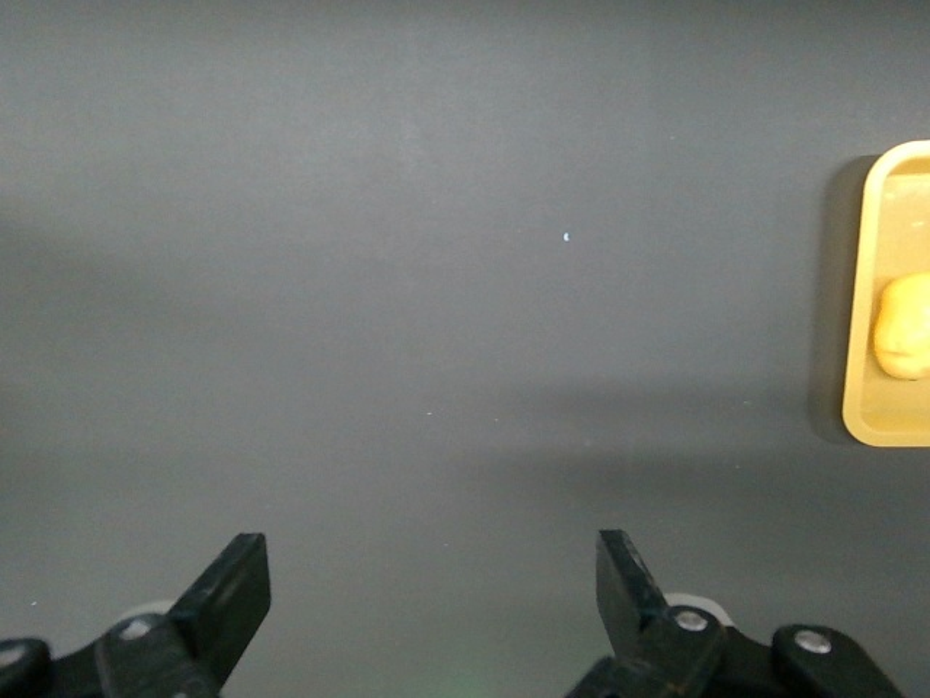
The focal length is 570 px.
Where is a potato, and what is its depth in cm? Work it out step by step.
Pixel: (904, 327)
Edge pixels: (900, 278), (900, 378)
Span in pixels = 378 − 278 = 100 px
Actual span ≈ 8.9 cm
Depth = focal length × actual span ÷ span in pixels = 570 × 8.9 ÷ 100 = 50.7 cm
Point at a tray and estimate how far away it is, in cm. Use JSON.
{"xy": [860, 306], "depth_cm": 49.5}
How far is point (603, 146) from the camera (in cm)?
50.2
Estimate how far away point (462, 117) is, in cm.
50.8
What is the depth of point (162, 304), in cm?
56.5
